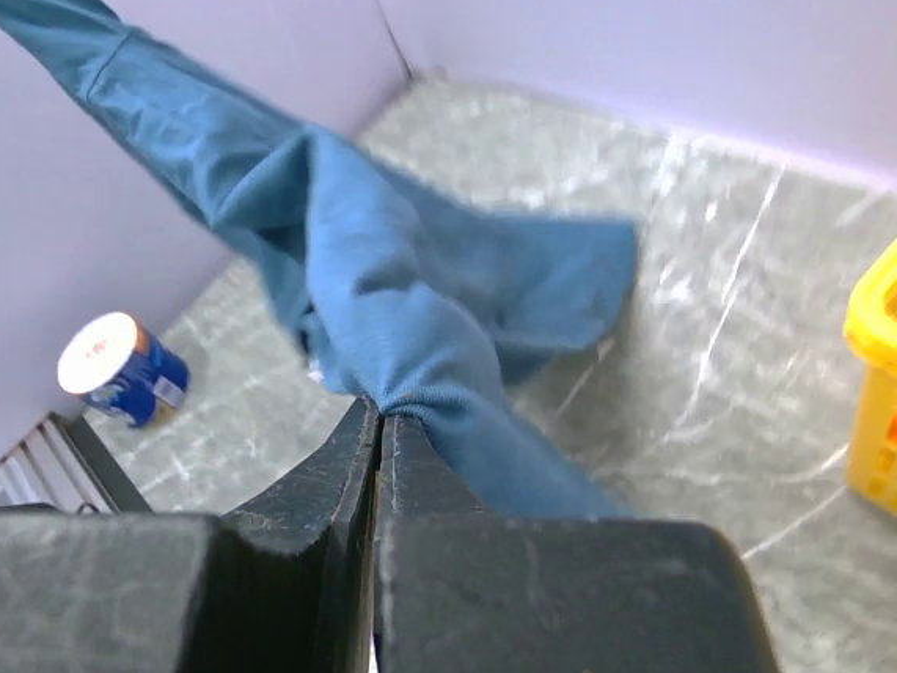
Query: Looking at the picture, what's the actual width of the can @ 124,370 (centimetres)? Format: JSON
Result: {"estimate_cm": 13.6}
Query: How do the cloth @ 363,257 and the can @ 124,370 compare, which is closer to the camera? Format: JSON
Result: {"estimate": "cloth"}
